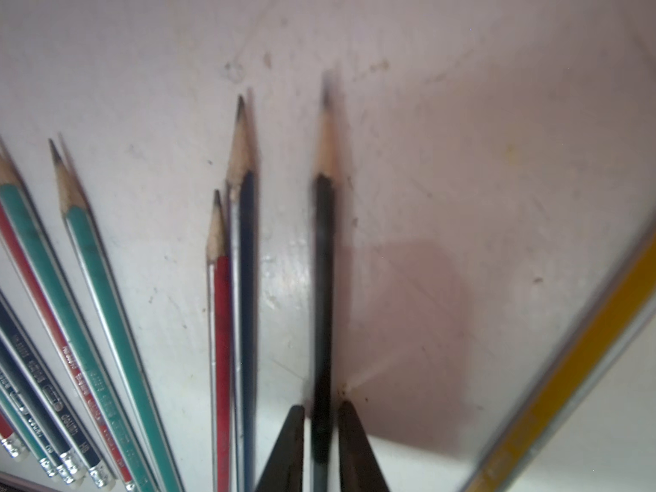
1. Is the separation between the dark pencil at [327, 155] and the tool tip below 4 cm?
No
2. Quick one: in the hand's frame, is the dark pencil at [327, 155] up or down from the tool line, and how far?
Up 7.7 cm
